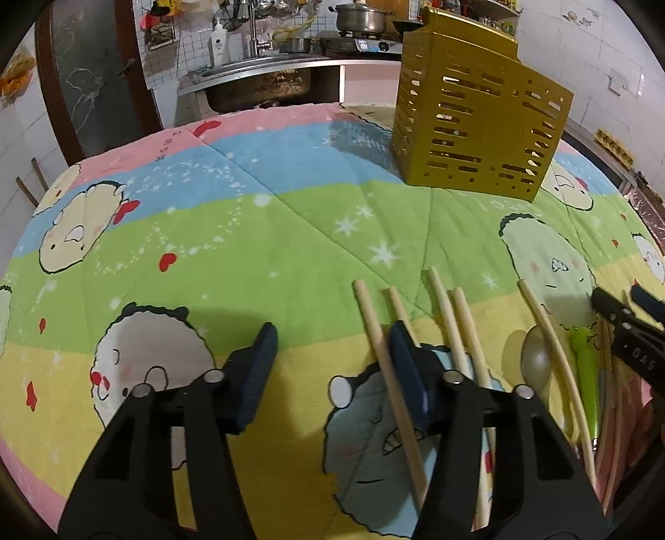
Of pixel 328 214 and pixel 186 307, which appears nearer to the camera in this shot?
pixel 186 307

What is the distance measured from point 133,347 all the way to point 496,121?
0.294 meters

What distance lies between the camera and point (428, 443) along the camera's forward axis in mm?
87

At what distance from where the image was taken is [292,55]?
906 millimetres

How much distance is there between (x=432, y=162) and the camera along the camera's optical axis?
0.186 metres

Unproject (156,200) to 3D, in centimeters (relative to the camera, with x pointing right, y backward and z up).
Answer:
(-15.6, -18.5, 5.7)

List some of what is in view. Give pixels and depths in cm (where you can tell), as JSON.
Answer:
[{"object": "pot", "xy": [359, 18]}, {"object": "steel sink", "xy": [258, 81], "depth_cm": 74.1}, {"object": "dark door", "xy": [91, 79]}]

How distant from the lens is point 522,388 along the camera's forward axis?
6.1cm

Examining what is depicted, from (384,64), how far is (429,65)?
1002mm

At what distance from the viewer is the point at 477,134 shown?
0.526 ft

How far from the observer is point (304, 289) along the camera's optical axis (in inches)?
5.38

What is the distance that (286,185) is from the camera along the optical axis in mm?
190

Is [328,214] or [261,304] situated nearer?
[261,304]

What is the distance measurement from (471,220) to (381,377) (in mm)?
133

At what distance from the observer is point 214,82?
618mm

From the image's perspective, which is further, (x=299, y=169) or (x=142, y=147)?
(x=142, y=147)

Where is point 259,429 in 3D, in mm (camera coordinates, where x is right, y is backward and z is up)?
(-32, -93, -72)

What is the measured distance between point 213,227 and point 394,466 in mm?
176
